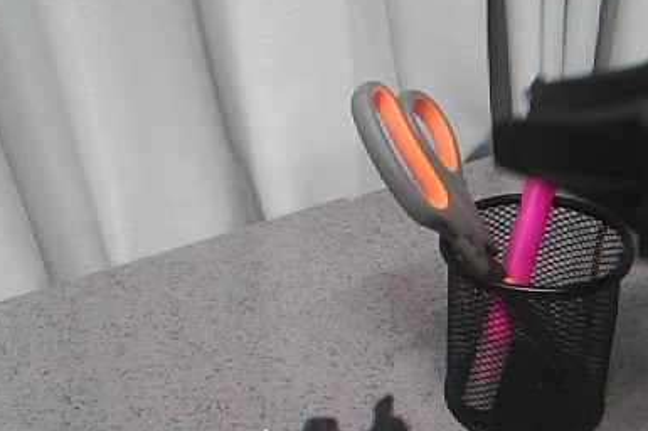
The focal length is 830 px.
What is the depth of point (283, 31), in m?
0.543
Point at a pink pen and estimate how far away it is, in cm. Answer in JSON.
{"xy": [539, 194], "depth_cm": 35.4}
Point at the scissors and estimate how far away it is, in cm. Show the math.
Position in the image: (408, 135)
Opposite edges: (381, 84), (475, 271)
Size in pixels = sqrt((475 - 381)^2 + (271 - 84)^2) = 209 px
Real size ≈ 9.5 cm
Depth = focal length * real size / size in pixels = 830 * 9.5 / 209 = 37.7 cm
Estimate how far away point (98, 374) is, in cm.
46.3
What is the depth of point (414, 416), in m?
0.424
